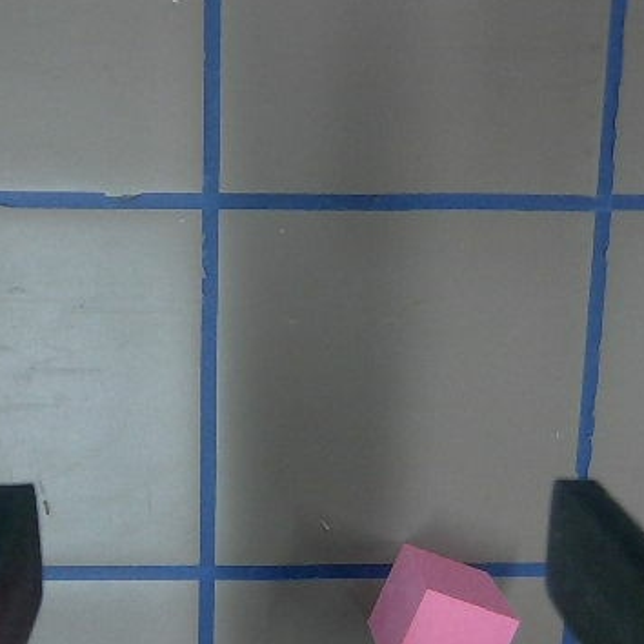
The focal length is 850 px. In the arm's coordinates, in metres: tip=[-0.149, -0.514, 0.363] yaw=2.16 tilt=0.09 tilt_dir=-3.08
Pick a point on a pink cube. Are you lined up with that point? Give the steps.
Pink cube: pixel (444, 624)
Going straight down, the gripper lands at: (235, 283)
Offset right in the picture ≈ 0.115 m
Offset up in the picture ≈ -0.193 m
Picture right, in the arm's axes = (cos(yaw), sin(yaw)) = (cos(2.16), sin(2.16)) = (-0.556, 0.831)
Picture up, in the arm's axes = (-sin(yaw), cos(yaw)) = (-0.831, -0.556)
Move = offset right · picture right + offset up · picture up = 0.115 · (-0.556, 0.831) + (-0.193) · (-0.831, -0.556) = (0.096, 0.203) m
New position = tip + move = (-0.149, -0.514) + (0.096, 0.203) = (-0.053, -0.311) m
Length of the move = √(0.096² + 0.203²) = 0.225 m
Lined up (within 0.02 m)? 0.225 ≥ 0.02, so no
